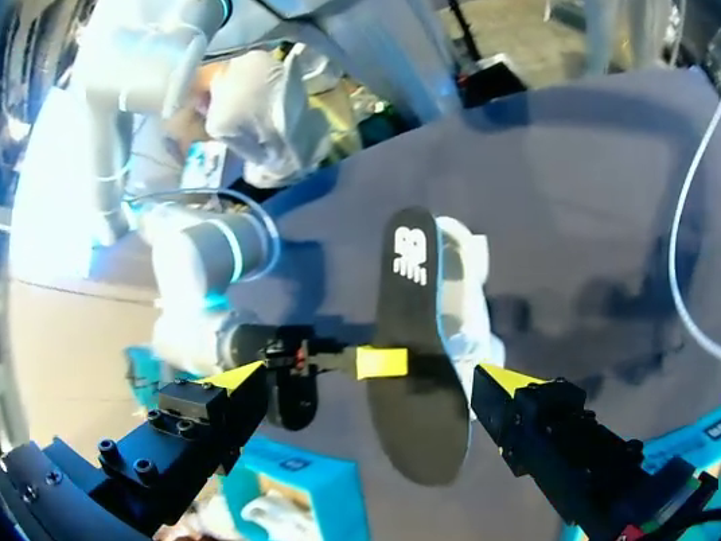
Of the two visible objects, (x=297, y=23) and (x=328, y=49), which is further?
(x=328, y=49)

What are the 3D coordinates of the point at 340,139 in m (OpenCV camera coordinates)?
(-0.120, -0.770, 1.551)

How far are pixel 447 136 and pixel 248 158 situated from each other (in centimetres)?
81.5

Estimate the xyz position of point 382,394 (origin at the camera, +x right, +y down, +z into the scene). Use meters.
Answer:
(0.019, 0.109, 0.231)

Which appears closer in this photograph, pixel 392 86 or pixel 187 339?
pixel 187 339

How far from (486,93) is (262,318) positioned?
111.1cm

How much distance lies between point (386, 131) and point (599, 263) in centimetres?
102.3

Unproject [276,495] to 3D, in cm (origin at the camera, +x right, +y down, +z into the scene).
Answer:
(-22.9, 60.0, 55.6)

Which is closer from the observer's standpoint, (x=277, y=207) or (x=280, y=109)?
(x=277, y=207)

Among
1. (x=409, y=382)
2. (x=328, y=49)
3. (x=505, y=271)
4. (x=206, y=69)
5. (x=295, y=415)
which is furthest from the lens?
(x=206, y=69)

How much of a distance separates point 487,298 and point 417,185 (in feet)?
0.773

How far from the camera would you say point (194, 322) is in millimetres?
309

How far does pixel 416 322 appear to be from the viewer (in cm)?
23.0

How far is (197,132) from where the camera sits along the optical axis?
1473mm

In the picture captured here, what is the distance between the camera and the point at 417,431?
20.9cm

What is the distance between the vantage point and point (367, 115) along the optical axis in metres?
1.140

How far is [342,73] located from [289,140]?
1.376m

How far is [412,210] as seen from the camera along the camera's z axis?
270 millimetres

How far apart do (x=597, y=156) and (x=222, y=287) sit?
0.613 metres

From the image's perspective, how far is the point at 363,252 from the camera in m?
0.537

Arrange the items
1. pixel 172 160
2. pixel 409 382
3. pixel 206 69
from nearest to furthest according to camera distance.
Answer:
pixel 409 382
pixel 206 69
pixel 172 160

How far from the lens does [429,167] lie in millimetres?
484

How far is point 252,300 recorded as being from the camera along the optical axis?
71.0cm
